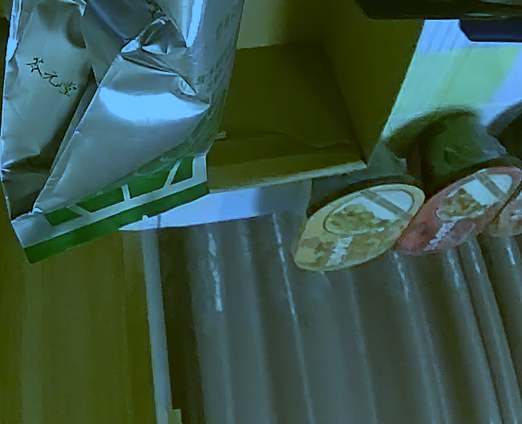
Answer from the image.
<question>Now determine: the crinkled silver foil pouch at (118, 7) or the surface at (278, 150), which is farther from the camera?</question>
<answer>The surface at (278, 150).</answer>
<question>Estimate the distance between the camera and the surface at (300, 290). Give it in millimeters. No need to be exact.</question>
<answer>1629 millimeters.</answer>
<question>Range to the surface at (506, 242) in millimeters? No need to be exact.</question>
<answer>1639 millimeters.</answer>
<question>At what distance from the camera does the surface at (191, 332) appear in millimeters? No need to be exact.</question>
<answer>1543 millimeters.</answer>
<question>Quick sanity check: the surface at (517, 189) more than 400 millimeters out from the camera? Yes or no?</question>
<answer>Yes.</answer>
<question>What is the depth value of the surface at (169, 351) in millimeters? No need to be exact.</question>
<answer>1513 millimeters.</answer>
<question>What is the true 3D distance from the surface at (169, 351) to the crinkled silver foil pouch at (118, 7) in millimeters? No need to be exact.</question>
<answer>1471 millimeters.</answer>
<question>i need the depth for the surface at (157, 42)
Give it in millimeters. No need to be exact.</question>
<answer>116 millimeters.</answer>
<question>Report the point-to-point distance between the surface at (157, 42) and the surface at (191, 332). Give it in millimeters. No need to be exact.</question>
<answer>1477 millimeters.</answer>
